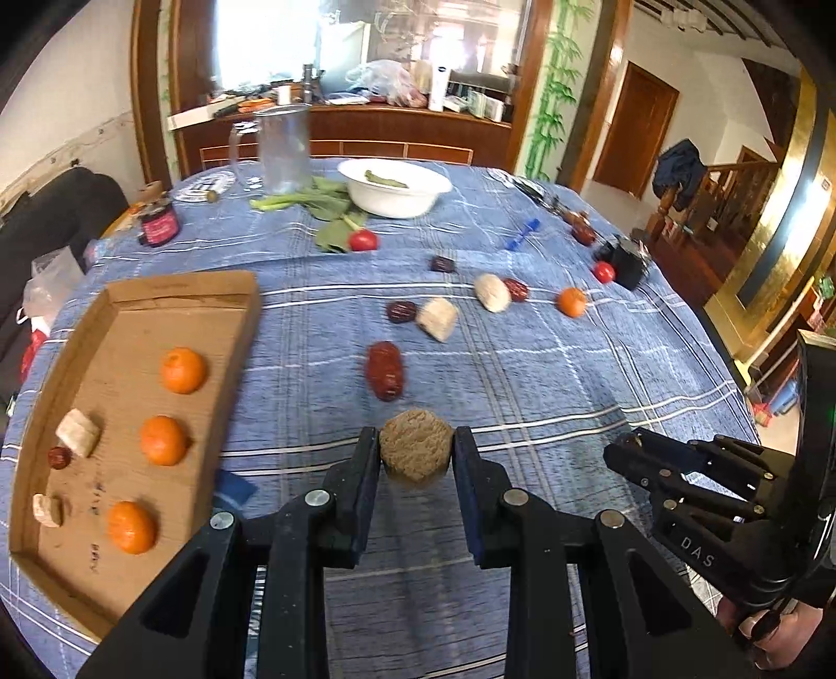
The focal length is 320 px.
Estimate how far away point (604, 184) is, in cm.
368.3
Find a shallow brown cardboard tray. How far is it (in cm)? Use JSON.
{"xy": [173, 293], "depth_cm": 24.0}
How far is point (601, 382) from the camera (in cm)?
25.7
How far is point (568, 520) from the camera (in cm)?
6.7
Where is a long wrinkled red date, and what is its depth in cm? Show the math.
Pixel: (385, 371)
Edges: (382, 341), (385, 401)
Size in pixels = √((385 − 382)² + (401 − 341)²) = 60 px
Actual size ≈ 4.4 cm
Depth = focal length × actual size / size in pixels = 320 × 4.4 / 60 = 23.5 cm
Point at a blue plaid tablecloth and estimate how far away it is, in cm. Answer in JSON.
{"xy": [549, 376], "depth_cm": 25.7}
